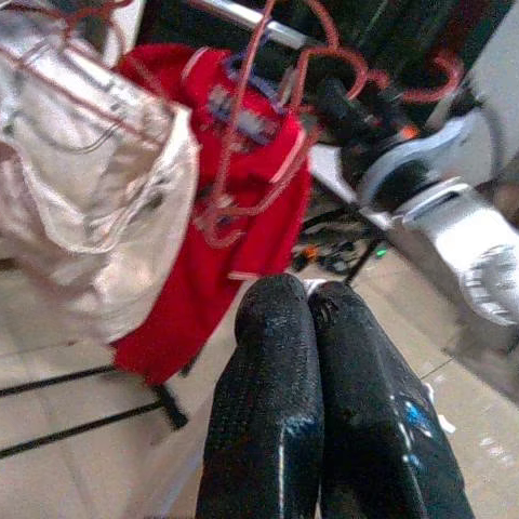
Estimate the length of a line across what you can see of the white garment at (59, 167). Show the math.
Physical span ≈ 25.2 cm
Opposite edges: (10, 242), (120, 77)
Span in pixels = sqrt((120 - 10)^2 + (242 - 77)^2) = 198 px
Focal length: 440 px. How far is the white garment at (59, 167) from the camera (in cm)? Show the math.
Depth = focal length * physical span / span in pixels = 440 * 25.2 / 198 = 56.0 cm
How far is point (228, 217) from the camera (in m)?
0.743
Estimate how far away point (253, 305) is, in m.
0.081
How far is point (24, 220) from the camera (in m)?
0.526
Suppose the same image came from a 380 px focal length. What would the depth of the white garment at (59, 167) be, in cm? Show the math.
Depth = focal length * physical span / span in pixels = 380 * 25.2 / 198 = 48.4 cm
